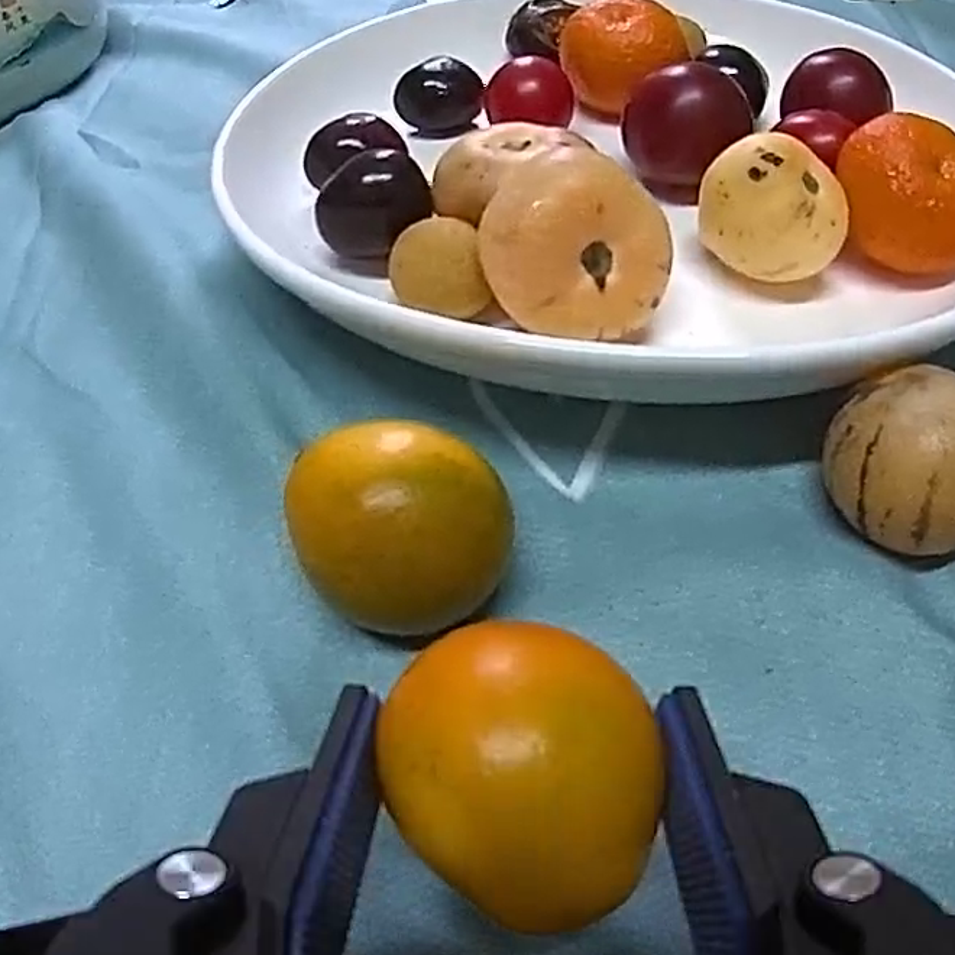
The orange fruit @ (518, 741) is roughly 0.039 meters across.
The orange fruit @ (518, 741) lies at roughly 0.101 meters from the camera.
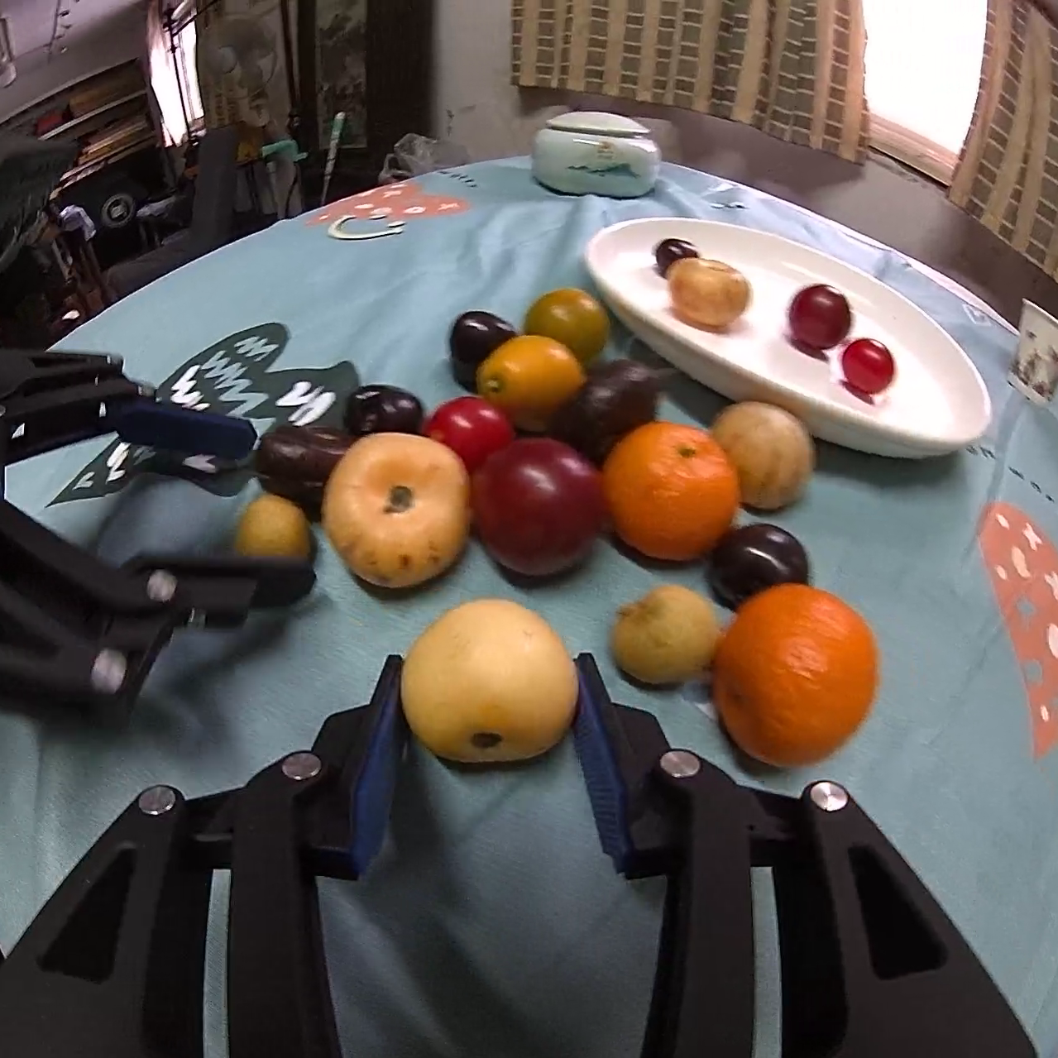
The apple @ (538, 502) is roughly 0.037 meters across.
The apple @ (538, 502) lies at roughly 0.136 meters from the camera.
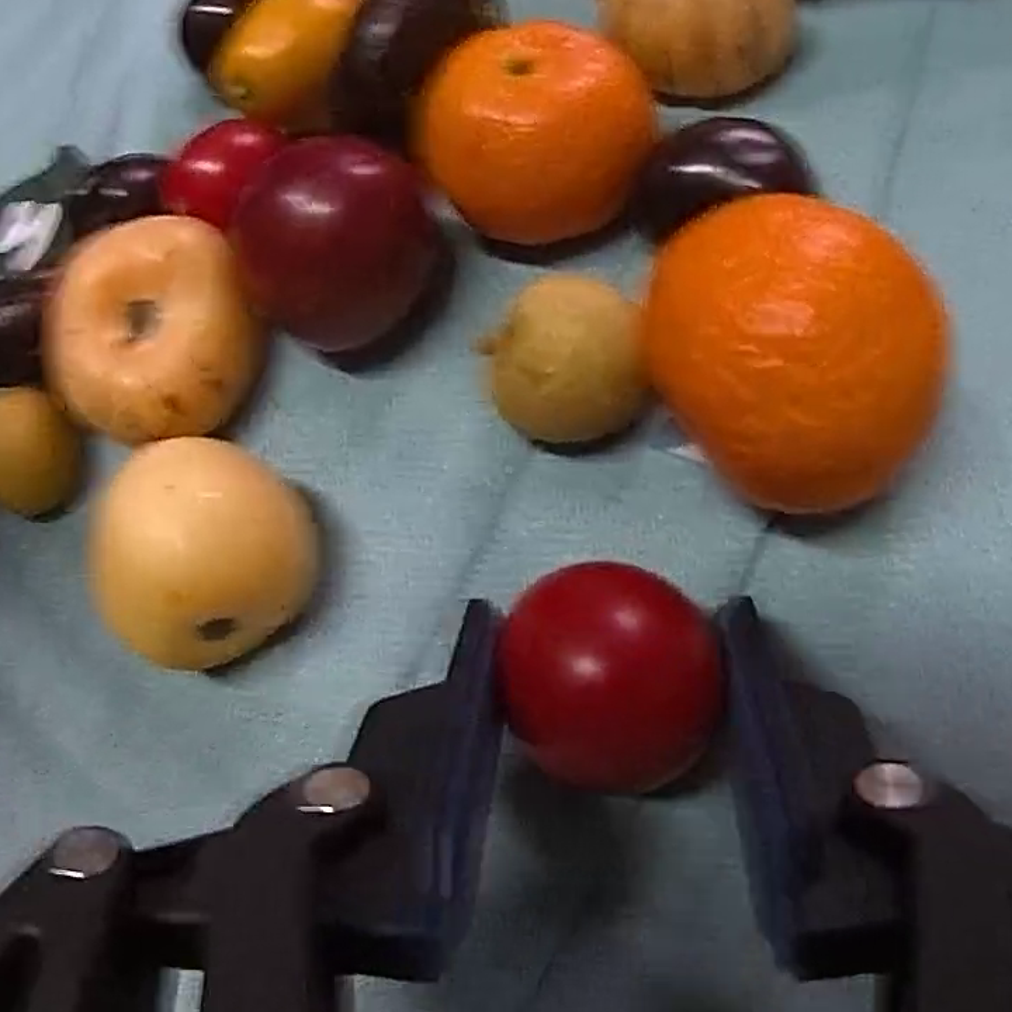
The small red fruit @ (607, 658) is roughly 0.028 meters across.
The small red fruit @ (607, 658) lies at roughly 0.103 meters from the camera.
